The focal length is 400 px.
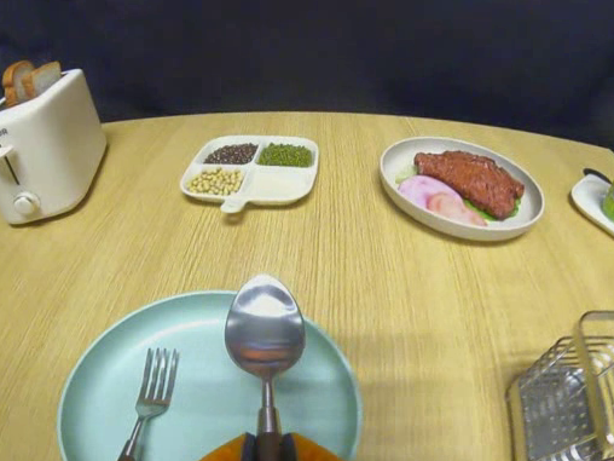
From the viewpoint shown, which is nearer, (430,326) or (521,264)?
(430,326)

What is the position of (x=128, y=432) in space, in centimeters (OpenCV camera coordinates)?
(-11.5, 14.9, 20.7)

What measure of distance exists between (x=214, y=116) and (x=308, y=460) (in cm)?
66.6

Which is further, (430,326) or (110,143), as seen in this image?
(110,143)

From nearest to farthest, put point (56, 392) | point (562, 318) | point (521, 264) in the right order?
1. point (56, 392)
2. point (562, 318)
3. point (521, 264)

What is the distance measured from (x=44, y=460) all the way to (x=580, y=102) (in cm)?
100.9

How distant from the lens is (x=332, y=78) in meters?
0.69

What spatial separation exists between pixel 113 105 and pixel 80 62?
0.478ft

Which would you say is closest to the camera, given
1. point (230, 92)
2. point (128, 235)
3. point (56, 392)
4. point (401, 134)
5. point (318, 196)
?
point (56, 392)

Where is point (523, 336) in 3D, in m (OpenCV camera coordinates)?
(0.183, 0.094, 0.282)

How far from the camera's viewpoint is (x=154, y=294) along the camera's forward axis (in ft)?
1.06

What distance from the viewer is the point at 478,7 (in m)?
0.55

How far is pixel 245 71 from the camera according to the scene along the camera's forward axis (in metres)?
0.70

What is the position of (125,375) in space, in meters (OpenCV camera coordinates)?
(-0.129, 0.117, 0.243)

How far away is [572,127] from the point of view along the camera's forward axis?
68.2 cm

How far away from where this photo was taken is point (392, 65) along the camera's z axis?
26.03 inches

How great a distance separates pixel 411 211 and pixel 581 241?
0.22 metres

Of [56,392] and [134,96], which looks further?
[134,96]

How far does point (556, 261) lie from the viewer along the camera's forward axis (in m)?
0.35

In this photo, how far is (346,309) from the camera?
312mm

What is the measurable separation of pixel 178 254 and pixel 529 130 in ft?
2.40

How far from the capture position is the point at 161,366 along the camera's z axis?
0.25m

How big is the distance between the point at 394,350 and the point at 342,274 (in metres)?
0.10
